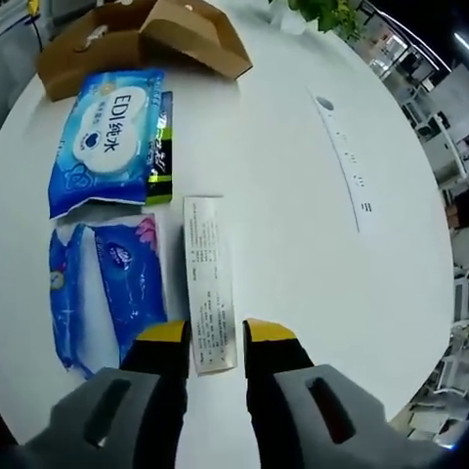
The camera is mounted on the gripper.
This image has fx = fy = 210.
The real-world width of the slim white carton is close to 2.8 centimeters.
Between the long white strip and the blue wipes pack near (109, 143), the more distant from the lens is the long white strip.
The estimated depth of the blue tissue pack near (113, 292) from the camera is 11.4 centimeters.
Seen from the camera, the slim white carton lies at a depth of 12.1 centimeters.
